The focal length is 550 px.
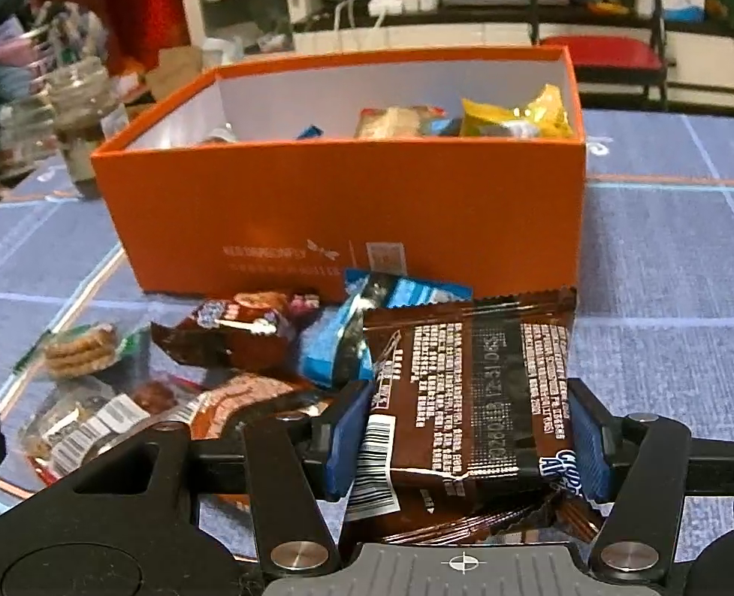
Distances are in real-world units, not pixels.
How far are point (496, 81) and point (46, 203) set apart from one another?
0.483m

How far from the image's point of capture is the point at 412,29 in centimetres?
143.9

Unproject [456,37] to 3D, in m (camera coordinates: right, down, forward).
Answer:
(0.227, -0.715, 1.414)

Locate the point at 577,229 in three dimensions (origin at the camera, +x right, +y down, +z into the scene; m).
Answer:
(0.101, -0.033, 0.256)

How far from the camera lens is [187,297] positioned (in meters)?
0.359

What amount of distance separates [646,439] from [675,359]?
0.656 feet

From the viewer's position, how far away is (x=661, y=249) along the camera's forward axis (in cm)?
32.1

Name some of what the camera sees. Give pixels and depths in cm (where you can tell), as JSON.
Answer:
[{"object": "brown chocolate packet", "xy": [469, 383], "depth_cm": 13.5}, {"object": "yellow packet", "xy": [520, 113]}]

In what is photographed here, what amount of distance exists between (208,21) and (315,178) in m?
1.832

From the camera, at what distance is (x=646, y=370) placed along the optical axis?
0.251 metres

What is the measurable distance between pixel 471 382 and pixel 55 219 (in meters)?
0.514

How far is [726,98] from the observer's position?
4.103 feet

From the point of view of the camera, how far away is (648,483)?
2.72 inches

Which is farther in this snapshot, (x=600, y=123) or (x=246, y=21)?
(x=246, y=21)

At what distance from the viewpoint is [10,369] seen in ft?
1.091

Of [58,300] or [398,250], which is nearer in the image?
[398,250]

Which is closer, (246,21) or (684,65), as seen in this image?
(684,65)

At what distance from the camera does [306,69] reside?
0.412 metres
